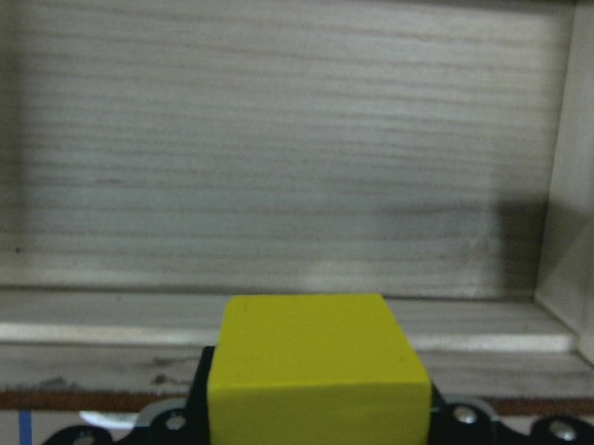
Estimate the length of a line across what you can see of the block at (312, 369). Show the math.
True size ≈ 5.3 cm
Edges: (211, 369), (423, 369)
Apparent size = 423 - 211 = 212 px
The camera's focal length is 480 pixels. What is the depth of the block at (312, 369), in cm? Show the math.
Depth = focal length * true size / apparent size = 480 * 5.3 / 212 = 12.0 cm
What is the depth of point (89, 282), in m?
0.23
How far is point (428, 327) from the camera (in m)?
0.23
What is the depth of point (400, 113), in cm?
23.1
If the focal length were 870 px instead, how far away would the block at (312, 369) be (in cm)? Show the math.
Depth = focal length * true size / apparent size = 870 * 5.3 / 212 = 21.8 cm
